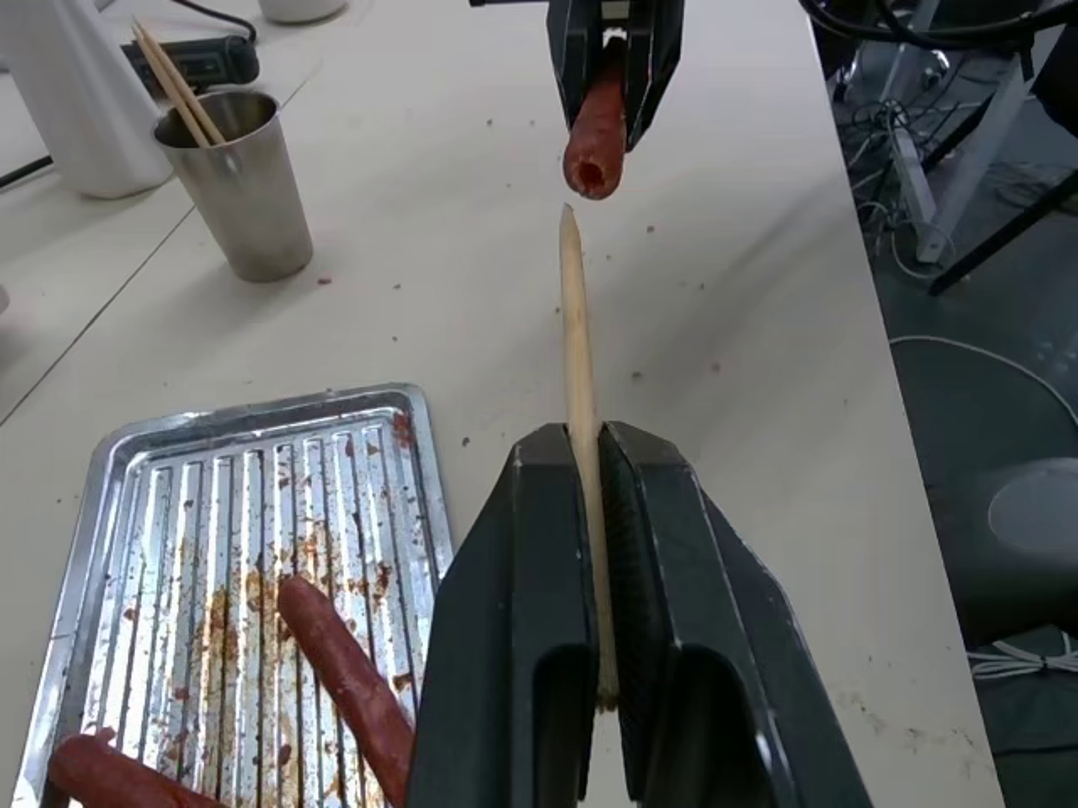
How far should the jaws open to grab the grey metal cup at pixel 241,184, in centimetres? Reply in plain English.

About 5.4 cm across.

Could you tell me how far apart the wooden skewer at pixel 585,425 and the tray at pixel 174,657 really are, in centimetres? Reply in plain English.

Around 20.8 cm.

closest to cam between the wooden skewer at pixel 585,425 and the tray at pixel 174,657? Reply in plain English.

The wooden skewer is nearer the lens.

